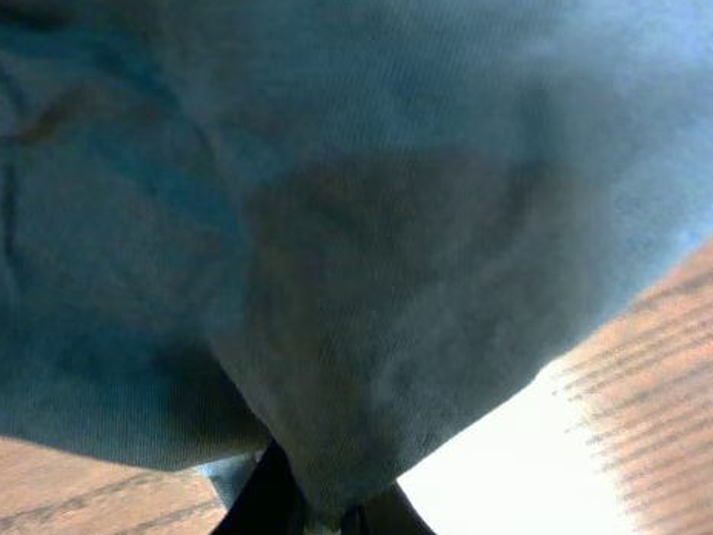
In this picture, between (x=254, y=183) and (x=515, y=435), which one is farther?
(x=515, y=435)

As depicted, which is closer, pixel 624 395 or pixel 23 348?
pixel 23 348

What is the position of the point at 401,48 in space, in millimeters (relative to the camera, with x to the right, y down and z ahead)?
(8, -37, 85)

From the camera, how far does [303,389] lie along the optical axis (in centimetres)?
9.4

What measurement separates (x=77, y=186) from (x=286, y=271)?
40 millimetres

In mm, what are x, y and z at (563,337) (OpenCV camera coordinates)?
(42, 14, 105)

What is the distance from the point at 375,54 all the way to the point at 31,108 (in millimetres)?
58

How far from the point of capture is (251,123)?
85 millimetres

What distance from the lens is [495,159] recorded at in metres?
0.09

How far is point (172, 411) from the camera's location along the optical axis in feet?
0.32

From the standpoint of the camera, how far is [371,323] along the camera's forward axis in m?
0.09

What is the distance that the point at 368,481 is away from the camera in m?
0.07

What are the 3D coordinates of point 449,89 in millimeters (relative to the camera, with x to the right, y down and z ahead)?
(16, -31, 88)

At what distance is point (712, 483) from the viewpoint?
0.435ft

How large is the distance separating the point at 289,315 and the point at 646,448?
0.310ft

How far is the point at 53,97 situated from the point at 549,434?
12.2 centimetres

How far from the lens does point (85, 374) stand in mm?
93

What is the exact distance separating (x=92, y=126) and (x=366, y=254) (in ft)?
0.17

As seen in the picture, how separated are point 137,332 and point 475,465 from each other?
0.266 ft

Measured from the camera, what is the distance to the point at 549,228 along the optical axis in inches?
3.80

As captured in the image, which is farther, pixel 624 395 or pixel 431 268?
pixel 624 395
